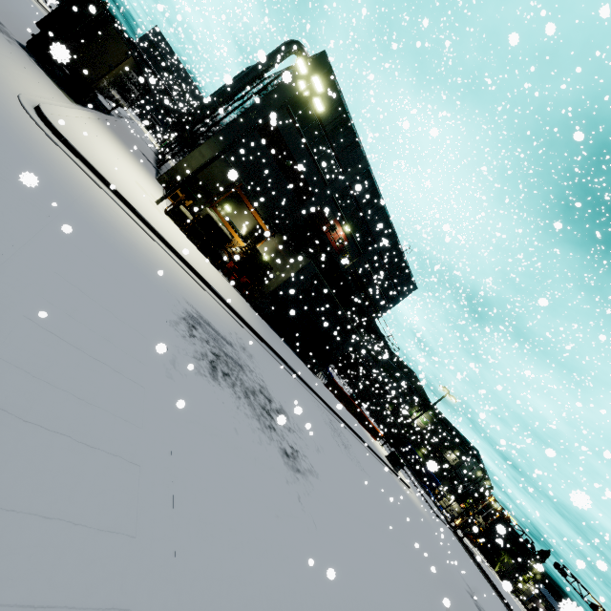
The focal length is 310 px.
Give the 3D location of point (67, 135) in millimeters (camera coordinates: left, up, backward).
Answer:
(7571, 5417, -9711)

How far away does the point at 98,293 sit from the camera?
18.4ft

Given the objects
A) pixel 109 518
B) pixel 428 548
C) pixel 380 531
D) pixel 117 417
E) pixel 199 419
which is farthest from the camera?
pixel 428 548

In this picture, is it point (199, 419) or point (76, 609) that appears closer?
point (76, 609)

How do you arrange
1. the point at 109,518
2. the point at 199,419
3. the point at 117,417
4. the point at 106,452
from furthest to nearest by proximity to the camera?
the point at 199,419
the point at 117,417
the point at 106,452
the point at 109,518

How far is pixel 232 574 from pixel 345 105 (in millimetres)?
27813

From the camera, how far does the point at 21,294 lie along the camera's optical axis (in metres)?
3.96

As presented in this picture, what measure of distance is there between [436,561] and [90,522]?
854 inches

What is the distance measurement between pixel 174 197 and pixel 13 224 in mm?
18230

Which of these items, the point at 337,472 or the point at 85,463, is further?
the point at 337,472

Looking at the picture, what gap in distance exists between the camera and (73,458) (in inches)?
122

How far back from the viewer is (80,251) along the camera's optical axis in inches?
238

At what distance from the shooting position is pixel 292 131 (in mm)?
23344

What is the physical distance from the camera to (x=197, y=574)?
3434 millimetres

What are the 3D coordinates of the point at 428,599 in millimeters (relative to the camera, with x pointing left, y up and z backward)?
(-4376, -10473, -10898)

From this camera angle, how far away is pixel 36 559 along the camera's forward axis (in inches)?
91.4

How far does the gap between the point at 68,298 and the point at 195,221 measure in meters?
12.3

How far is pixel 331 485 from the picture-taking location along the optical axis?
10016mm

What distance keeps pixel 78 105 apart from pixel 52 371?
1952 centimetres

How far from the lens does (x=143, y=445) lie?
13.3 ft

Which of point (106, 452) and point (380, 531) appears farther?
point (380, 531)

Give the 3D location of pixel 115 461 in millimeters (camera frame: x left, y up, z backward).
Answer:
(2174, -1790, -3504)

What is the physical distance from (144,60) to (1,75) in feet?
254
